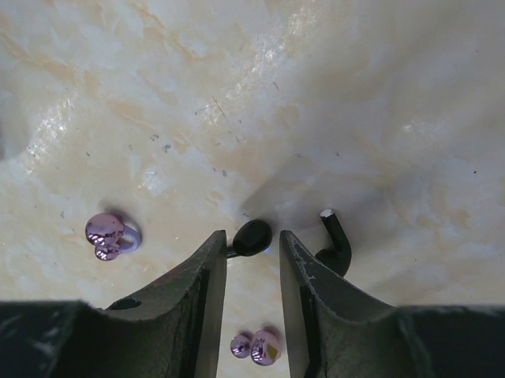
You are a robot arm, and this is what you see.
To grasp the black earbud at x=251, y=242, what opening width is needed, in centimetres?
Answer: 1.7 cm.
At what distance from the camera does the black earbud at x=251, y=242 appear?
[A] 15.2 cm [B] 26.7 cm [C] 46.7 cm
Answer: A
